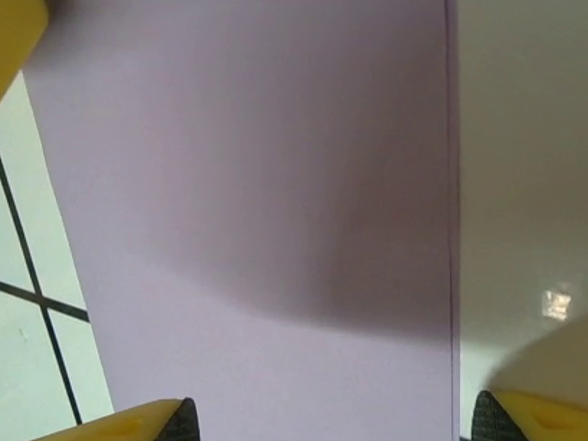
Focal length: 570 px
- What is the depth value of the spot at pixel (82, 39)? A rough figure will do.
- About 5 in
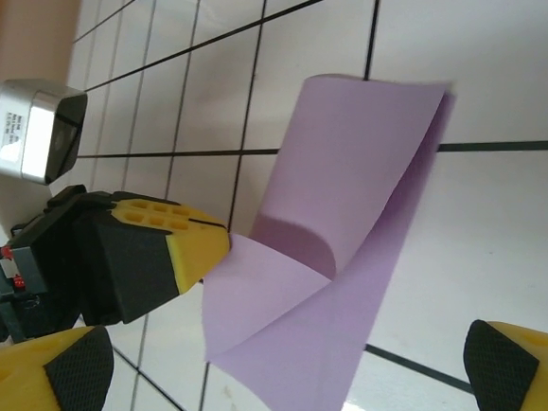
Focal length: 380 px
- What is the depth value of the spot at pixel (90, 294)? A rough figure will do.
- About 8 in
